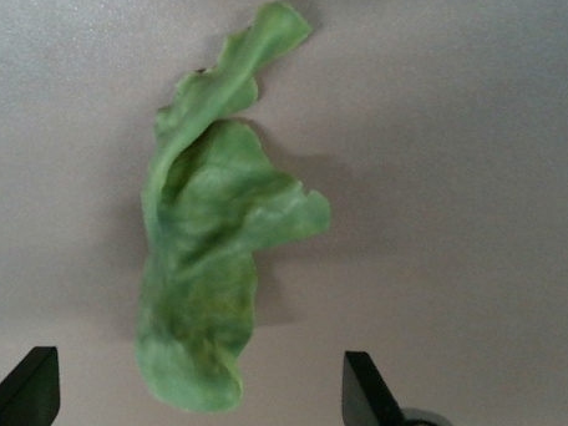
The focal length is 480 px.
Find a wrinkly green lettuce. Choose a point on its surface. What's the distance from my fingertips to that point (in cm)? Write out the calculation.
Where the fingertips would meet: at (201, 374), depth ≈ 16.4 cm
Wrinkly green lettuce: at (218, 204), depth ≈ 16.3 cm
Forward = object depth − fingertip depth = 16.3 − 16.4 = -0.1 cm
Right of the fingertips ≈ 0.6 cm
Down from the fingertips ≈ -5.8 cm
Distance = √(forward² + right² + down²) = √((-0.1)² + 0.6² + (-5.8)²) = 5.8 cm
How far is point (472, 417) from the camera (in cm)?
23.2
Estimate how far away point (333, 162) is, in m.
0.182
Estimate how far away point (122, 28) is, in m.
0.165
